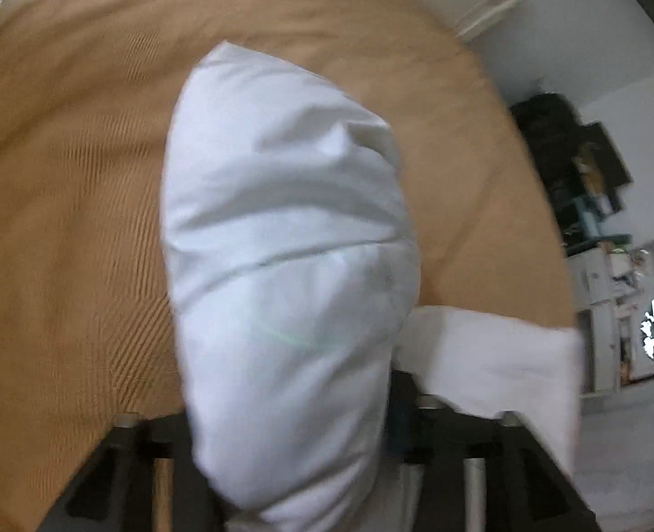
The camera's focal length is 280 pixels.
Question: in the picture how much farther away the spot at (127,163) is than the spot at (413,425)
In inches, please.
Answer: 4.0

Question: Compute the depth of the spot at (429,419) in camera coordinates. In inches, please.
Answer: 2.8

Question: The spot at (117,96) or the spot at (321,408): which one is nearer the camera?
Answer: spot at (321,408)

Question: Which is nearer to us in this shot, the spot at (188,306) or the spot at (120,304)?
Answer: spot at (188,306)

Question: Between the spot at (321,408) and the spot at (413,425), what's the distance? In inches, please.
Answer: 1.3

